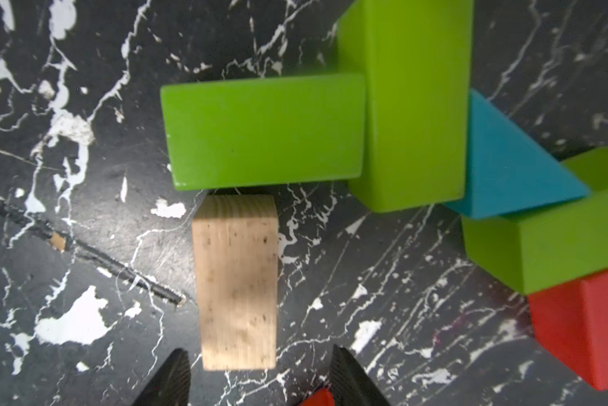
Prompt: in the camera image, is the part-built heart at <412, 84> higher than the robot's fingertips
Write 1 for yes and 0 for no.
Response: 1.

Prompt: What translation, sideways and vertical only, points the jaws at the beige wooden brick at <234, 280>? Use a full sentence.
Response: The horizontal and vertical correction to target the beige wooden brick at <234, 280> is 1.1cm left and 2.1cm up.

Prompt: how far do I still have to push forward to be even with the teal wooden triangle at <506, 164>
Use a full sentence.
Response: Along the gripper's pointing direction, the teal wooden triangle at <506, 164> lies ahead of the fingertips by 2.3cm.

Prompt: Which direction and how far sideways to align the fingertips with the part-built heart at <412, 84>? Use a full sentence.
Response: Compared with the fingertips, the part-built heart at <412, 84> sits off to the side by 4.3cm right.

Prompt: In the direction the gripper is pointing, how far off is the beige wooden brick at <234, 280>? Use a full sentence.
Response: The gripper's remaining advance to be level with the beige wooden brick at <234, 280> is 1.5cm.

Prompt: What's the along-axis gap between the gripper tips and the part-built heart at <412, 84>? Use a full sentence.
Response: To be level with the part-built heart at <412, 84>, the gripper must still advance 2.6cm.

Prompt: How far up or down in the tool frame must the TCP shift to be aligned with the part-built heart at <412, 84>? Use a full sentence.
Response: The up/down offset of the part-built heart at <412, 84> from the tool axis, in the tool frame, is 8.1cm up.

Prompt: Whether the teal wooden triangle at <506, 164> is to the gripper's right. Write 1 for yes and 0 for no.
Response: 1

